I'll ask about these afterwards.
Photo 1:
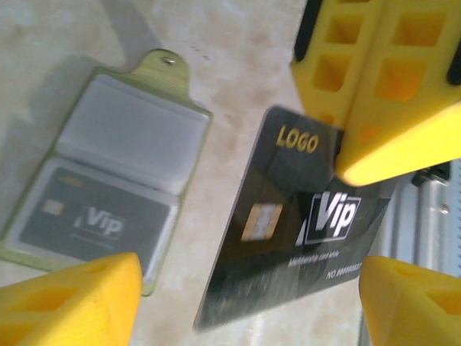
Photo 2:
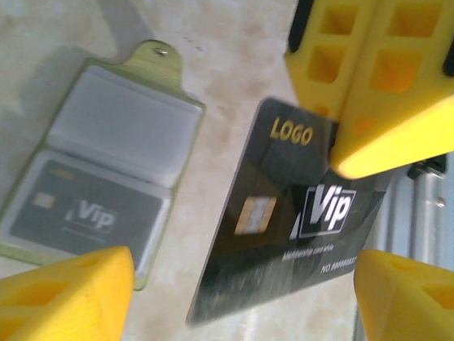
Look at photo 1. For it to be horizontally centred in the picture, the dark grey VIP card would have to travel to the right.
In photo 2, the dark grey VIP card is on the left.
